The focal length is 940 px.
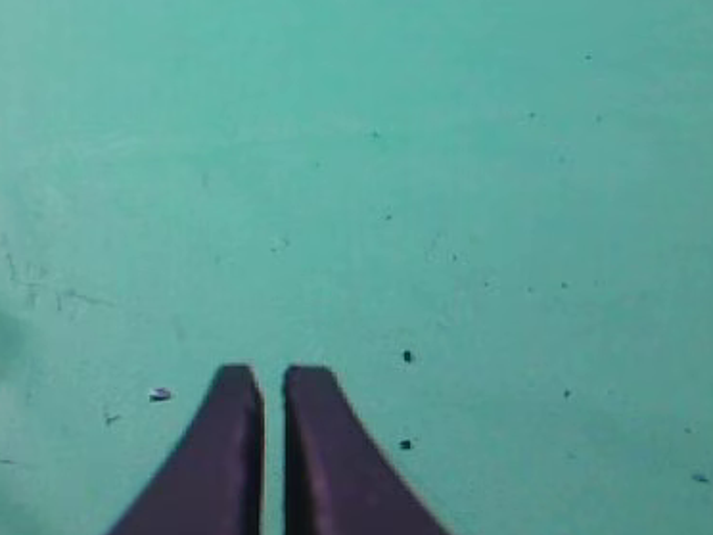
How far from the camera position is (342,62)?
16.58 inches

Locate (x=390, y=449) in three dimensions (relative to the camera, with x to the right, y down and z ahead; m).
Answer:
(0.009, 0.051, 0.274)

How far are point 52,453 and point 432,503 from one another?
11.1 centimetres

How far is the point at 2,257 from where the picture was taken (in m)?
0.342

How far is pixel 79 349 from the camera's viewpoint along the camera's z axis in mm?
308

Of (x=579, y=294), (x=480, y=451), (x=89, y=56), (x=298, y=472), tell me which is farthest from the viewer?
(x=89, y=56)

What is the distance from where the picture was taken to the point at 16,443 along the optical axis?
11.11 inches

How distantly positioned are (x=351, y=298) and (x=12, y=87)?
21.8cm

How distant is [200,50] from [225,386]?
35.4 centimetres

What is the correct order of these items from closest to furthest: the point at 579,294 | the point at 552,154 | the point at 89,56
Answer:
the point at 579,294
the point at 552,154
the point at 89,56

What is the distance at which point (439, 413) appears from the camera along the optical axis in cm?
28.2

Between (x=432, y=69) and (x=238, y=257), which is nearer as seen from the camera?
(x=238, y=257)

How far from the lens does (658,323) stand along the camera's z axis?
0.989 ft

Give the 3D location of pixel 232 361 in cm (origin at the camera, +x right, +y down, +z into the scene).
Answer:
(-3.9, 3.0, 30.0)

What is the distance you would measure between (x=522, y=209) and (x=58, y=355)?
168mm

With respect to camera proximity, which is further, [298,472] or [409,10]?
[409,10]

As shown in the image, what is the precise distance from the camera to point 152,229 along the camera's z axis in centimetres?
34.8

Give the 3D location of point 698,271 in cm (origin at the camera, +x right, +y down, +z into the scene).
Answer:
(10.9, 0.0, 31.6)

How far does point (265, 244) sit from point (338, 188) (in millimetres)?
39

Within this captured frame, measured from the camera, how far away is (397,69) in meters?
0.414

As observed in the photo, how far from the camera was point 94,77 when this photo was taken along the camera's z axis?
429 millimetres

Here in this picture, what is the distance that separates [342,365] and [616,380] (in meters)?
0.080
